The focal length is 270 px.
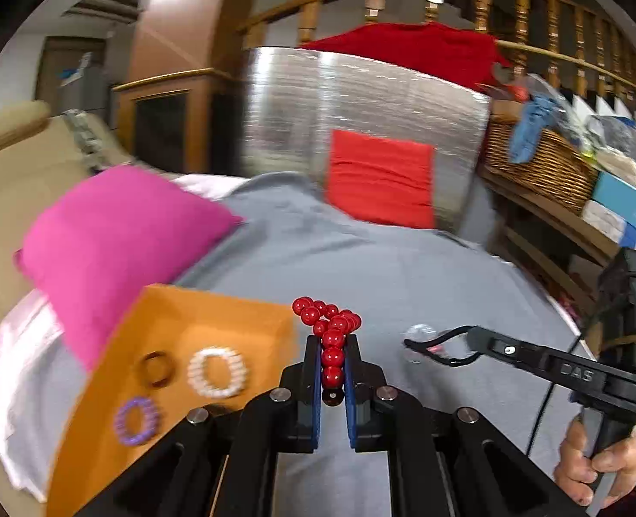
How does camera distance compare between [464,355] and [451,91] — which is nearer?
[464,355]

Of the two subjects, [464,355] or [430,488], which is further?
[464,355]

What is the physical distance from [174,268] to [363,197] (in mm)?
657

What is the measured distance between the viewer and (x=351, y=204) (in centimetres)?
85.4

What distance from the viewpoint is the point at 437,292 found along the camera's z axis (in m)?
0.48

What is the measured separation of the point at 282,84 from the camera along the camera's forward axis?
0.87 meters

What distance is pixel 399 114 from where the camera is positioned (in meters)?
0.90

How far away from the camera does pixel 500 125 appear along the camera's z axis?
0.68m

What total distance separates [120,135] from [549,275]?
1.76 m

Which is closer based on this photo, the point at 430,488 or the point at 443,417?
the point at 430,488

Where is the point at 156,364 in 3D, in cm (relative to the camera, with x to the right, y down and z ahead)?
(-19.4, 12.2, 25.7)

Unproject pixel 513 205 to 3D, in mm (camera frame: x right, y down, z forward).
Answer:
(894, -259, 963)

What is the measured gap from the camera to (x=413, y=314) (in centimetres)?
40.5

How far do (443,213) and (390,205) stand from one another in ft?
1.19

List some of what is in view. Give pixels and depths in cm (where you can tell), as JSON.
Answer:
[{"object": "grey cloth", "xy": [392, 272], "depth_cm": 52.4}, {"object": "dark brown ring bracelet", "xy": [155, 368]}, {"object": "silver-wrapped block", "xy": [362, 107], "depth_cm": 90.3}, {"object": "red cushion", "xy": [379, 179], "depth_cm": 88.9}, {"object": "wicker basket", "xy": [539, 164], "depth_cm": 56.4}, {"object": "purple bracelet", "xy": [136, 421]}]

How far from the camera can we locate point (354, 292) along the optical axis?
443 mm

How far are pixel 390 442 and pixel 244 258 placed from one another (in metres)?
0.47

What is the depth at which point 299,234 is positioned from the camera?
0.60m
